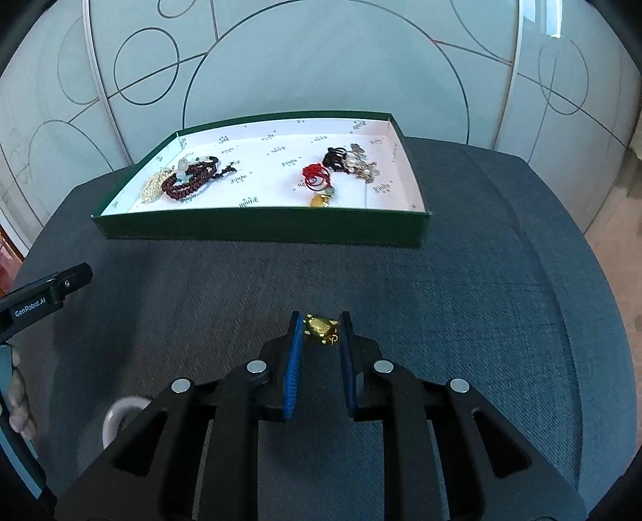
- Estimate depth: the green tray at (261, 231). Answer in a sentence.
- From the viewpoint of this photo, the green tray at (261, 231) is 17.9 cm away.
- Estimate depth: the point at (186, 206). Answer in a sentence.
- From the viewpoint of this photo, the point at (186, 206) is 22.5 cm away.
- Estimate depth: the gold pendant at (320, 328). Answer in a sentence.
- From the viewpoint of this photo, the gold pendant at (320, 328) is 12.1 cm away.
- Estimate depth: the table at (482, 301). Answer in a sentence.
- From the viewpoint of this photo, the table at (482, 301) is 14.5 cm away.
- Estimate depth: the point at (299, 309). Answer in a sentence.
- From the viewpoint of this photo, the point at (299, 309) is 15.1 cm away.
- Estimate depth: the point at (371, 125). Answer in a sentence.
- From the viewpoint of this photo, the point at (371, 125) is 29.4 cm away.
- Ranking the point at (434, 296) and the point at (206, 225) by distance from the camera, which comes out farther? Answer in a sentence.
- In terms of distance to the camera, between the point at (434, 296) and the point at (206, 225) the larger belongs to the point at (206, 225).
